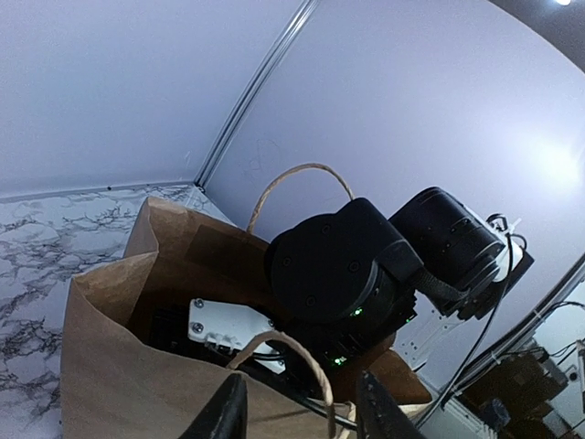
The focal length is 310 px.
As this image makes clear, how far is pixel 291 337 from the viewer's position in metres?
0.216

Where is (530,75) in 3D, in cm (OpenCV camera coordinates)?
(57.2, -36.8, 54.8)

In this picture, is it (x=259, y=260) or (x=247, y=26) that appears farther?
(x=247, y=26)

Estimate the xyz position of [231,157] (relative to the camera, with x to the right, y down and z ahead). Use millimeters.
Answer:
(-209, -214, 946)

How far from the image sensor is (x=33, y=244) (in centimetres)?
40.6

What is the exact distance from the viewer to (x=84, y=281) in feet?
0.413

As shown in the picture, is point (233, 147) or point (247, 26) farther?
point (233, 147)

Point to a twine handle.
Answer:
(318,373)

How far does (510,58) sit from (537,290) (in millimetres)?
587

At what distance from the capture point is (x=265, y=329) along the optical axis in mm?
219

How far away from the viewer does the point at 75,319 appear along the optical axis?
12.5cm

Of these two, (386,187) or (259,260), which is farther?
(386,187)

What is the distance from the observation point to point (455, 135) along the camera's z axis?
0.663 metres

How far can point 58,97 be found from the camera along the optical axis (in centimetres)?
42.7

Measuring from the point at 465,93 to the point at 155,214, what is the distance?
73.5 centimetres

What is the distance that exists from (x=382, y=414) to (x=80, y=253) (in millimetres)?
583

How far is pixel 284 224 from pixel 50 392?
0.725 m

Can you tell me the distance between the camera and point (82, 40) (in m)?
0.391
